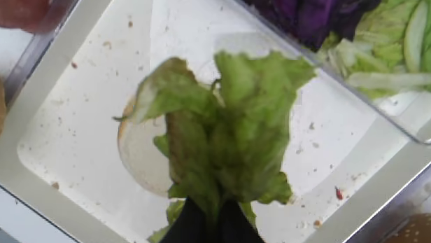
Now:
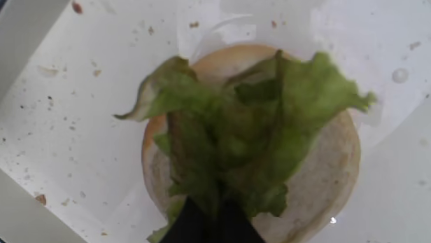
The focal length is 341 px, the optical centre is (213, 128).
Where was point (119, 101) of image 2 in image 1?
[102, 115]
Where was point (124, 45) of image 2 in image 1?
[102, 83]
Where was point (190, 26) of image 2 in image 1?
[138, 69]
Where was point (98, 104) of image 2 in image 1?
[89, 118]
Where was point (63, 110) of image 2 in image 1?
[68, 125]
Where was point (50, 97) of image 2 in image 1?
[59, 118]
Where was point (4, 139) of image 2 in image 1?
[30, 148]
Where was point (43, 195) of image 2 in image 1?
[56, 183]
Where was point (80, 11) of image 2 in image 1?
[75, 67]
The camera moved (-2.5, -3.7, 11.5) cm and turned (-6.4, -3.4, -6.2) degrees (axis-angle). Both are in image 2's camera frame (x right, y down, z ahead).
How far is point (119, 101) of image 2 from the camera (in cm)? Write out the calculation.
In image 1: (102, 115)
Lens distortion: small
Corrected for the turn = (102, 115) rotated by (6.4, 3.4, 6.2) degrees = (127, 66)
Parallax in y = 66 − 101 = -35 px
Pixels from centre = 66 − 128 = -62 px
Depth = (focal length × move down − pixels from centre × move ahead) ÷ parallax = (341 × (-3.7) − (-62) × 11.5) ÷ (-35) = (-1261.7 − (-713)) ÷ (-35) = -548.7 ÷ (-35) = 15.7 cm
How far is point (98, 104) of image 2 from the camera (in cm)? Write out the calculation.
In image 1: (89, 118)
Lens distortion: small
Corrected for the turn = (89, 118) rotated by (6.4, 3.4, 6.2) degrees = (114, 68)
Parallax in y = 68 − 104 = -36 px
Pixels from centre = 68 − 128 = -60 px
Depth = (focal length × move down − pixels from centre × move ahead) ÷ parallax = (341 × (-3.7) − (-60) × 11.5) ÷ (-36) = (-1261.7 − (-690)) ÷ (-36) = -571.7 ÷ (-36) = 15.9 cm
